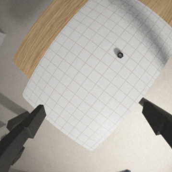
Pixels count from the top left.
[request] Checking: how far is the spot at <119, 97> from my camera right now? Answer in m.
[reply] 0.364 metres
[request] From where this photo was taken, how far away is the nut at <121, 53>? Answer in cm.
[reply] 33.8 centimetres
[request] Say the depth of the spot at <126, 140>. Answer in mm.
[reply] 1315 millimetres
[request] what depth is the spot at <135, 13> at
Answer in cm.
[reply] 31.8 centimetres
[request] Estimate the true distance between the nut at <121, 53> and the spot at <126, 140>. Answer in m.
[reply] 1.388 metres
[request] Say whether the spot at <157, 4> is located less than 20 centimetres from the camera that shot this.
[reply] no
